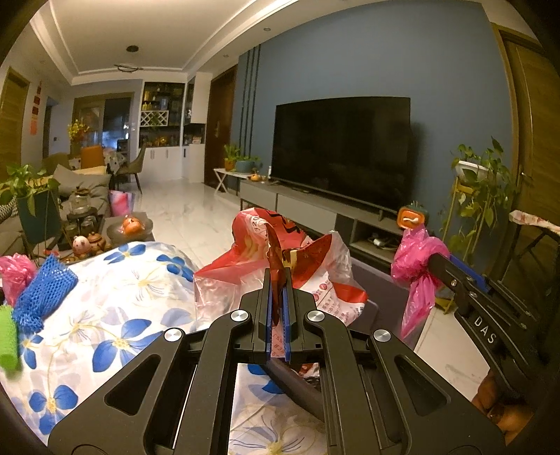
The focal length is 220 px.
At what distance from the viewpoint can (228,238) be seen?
5.984ft

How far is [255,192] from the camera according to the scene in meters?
2.204

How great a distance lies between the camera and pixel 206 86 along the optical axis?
3.670 meters

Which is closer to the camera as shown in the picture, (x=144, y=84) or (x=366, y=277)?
(x=366, y=277)

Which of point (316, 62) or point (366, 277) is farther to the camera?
point (316, 62)

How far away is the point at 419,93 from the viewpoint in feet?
3.608

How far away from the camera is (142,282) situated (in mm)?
274

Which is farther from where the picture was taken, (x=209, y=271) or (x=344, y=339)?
(x=209, y=271)

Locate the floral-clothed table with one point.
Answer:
(104,315)

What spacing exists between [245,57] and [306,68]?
4.951 feet

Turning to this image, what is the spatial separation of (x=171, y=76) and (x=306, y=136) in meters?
4.045

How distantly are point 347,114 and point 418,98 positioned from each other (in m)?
0.612

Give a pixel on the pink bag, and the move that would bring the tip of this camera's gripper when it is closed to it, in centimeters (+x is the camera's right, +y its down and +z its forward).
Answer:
[416, 259], offset (11.6, -0.5, 1.9)

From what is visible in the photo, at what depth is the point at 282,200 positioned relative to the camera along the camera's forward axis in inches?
74.35

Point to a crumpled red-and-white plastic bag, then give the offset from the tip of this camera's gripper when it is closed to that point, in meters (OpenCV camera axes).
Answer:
(315,265), offset (0.028, -0.004, 0.024)

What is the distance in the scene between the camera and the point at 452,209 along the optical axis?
93.0cm

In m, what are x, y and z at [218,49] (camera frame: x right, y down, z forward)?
(-0.957, -2.833, 2.517)

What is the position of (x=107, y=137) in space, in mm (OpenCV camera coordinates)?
(-3696, -1889, 3264)

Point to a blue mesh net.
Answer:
[42, 294]

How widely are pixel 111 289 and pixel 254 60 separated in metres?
3.365

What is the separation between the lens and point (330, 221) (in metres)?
1.516
